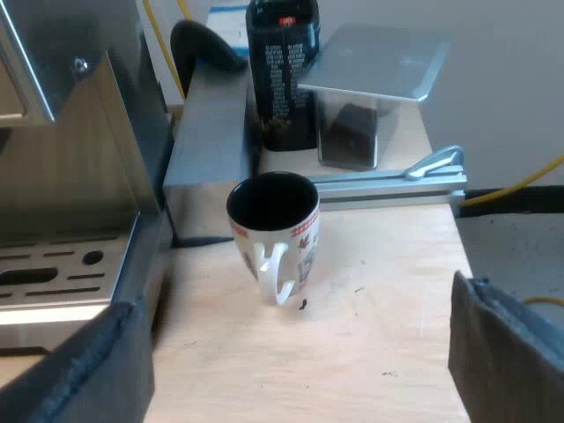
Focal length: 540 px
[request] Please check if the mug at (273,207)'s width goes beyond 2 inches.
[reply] Yep.
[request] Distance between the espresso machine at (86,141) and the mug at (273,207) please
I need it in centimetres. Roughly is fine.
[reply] Roughly 18 centimetres.
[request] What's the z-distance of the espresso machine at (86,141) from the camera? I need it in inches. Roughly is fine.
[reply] The depth is 19 inches.
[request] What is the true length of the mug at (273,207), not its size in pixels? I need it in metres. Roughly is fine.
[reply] 0.11 metres, roughly.
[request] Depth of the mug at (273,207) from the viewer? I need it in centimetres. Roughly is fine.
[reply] It's roughly 51 centimetres from the lens.
